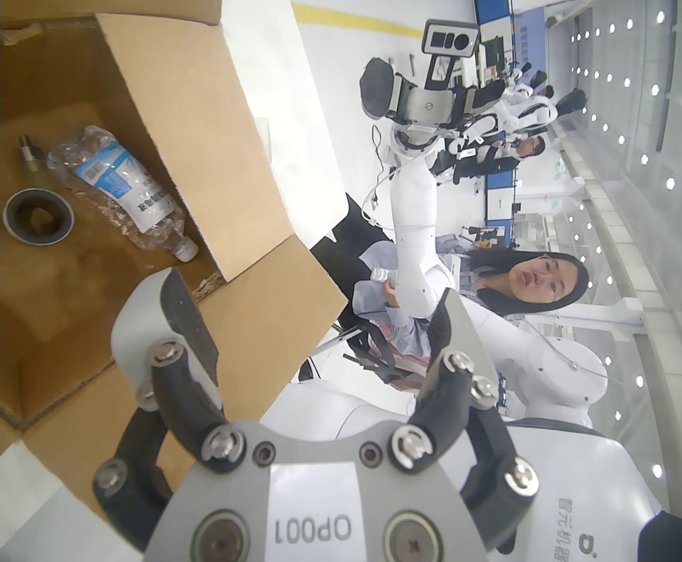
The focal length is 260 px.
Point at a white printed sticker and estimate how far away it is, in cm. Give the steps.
Location: (313, 502)
Edges: (268, 511), (362, 511)
Apparent span = 362 - 268 = 94 px
True span ≈ 1.9 cm
Depth = focal length × true span / apparent span = 260 × 1.9 / 94 = 5.3 cm
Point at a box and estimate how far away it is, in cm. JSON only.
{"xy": [147, 71], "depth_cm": 18.0}
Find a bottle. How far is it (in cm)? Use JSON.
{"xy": [96, 168], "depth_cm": 24.7}
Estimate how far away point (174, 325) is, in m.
0.09
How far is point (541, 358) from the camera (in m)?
0.41
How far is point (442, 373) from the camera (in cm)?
7.9
